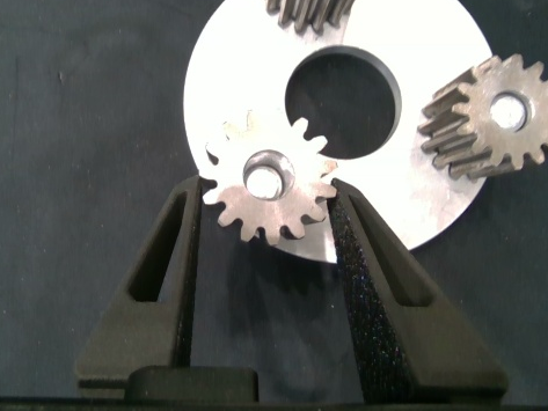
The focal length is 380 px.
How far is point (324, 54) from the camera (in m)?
0.173
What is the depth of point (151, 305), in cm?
7.4
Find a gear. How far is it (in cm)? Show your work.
Location: (491, 125)
Opposite edges: (483, 62), (505, 171)
Size in the image = sqrt((505 - 483)^2 + (171 - 62)^2) = 111 px
True size: about 4.1 cm
Distance from the camera = focal length * true size / size in the image = 380 * 4.1 / 111 = 14.0 cm
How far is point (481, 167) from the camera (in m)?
0.140
